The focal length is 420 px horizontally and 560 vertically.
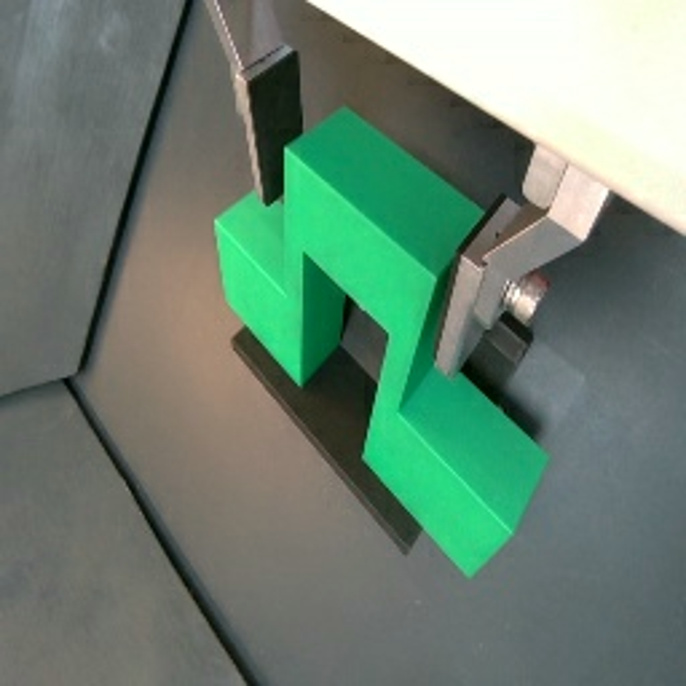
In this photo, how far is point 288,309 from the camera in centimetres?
18.1

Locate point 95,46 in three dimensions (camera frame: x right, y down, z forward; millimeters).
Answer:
(-158, -146, 272)

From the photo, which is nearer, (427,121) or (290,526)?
(427,121)

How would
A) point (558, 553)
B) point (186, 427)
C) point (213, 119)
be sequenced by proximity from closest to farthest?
1. point (558, 553)
2. point (213, 119)
3. point (186, 427)

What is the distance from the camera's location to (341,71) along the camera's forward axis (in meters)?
0.23

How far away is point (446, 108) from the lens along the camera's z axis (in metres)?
0.20

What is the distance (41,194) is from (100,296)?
0.07m

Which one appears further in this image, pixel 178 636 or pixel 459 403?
pixel 178 636

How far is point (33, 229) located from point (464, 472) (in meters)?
0.32

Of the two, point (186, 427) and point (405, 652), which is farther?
point (186, 427)

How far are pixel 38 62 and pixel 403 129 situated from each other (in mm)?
241

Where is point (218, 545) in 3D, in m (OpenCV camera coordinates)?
(-0.080, 0.104, 0.284)

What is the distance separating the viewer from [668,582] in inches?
6.57

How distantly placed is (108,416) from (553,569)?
32.1 centimetres

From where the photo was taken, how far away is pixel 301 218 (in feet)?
0.49

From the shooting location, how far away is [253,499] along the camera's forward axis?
26.8 centimetres

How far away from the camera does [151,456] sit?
0.31m

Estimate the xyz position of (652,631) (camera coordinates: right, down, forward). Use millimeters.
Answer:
(130, 89, 170)

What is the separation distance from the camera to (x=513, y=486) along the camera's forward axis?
147mm

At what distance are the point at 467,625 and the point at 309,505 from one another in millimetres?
97

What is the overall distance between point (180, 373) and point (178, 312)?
0.03 meters

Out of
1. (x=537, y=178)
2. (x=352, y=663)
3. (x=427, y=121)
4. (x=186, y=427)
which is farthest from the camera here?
(x=186, y=427)

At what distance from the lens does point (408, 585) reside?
0.22 meters
